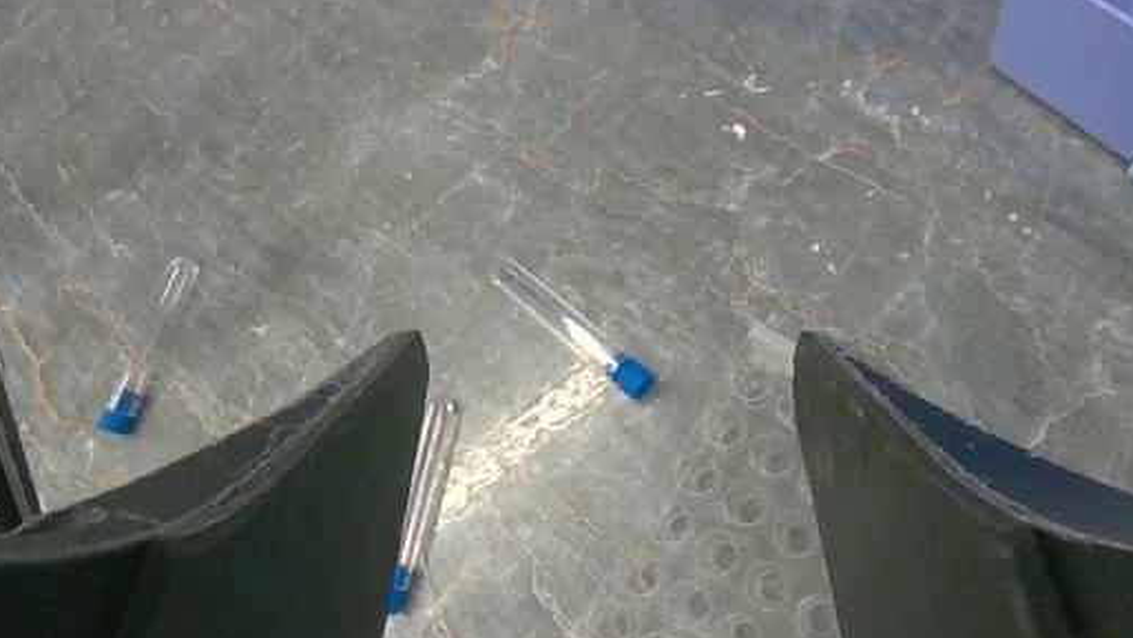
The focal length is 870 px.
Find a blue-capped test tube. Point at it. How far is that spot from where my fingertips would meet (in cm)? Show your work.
Where the fingertips would meet: at (608, 362), depth ≈ 14.9 cm
Blue-capped test tube: at (178, 282), depth ≈ 41.4 cm
Forward = object depth - fingertip depth = 41.4 - 14.9 = 26.5 cm
Right of the fingertips ≈ -21.1 cm
Down from the fingertips ≈ -0.1 cm
Total distance = √(forward² + right² + down²) = √(26.5² + (-21.1)² + (-0.1)²) = 33.9 cm
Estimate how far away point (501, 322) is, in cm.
37.0
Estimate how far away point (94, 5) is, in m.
0.50
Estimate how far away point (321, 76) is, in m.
0.45
